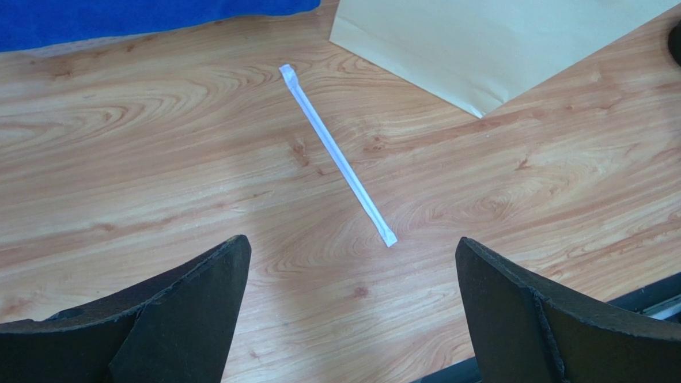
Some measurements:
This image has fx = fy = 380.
Q: How far is point (372, 46) from me, looking through this camera? No need to be exact.
A: 42 cm.
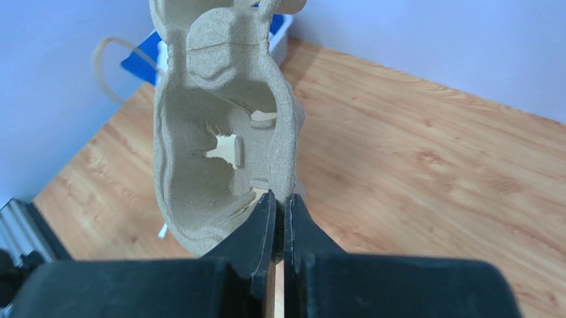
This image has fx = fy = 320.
Q: How far is point (3, 221) from me, looking through this camera? No need to be exact.
A: 79 cm.
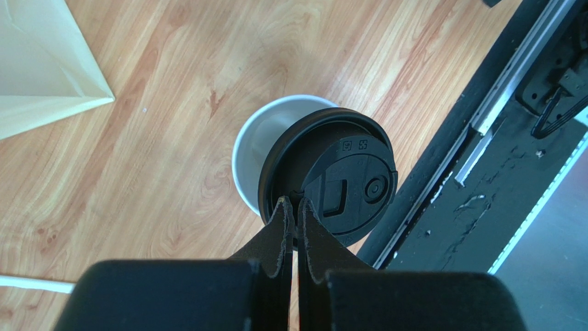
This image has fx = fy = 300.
Q: How far is point (505, 69) from me, looking through this camera? No need to be exact.
A: 31 cm.
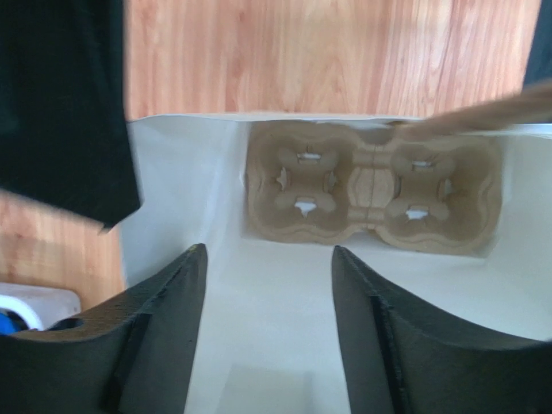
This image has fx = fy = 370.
Q: How far is point (441, 218) from me, looking through this camera? No need to be exact.
A: 30 cm.
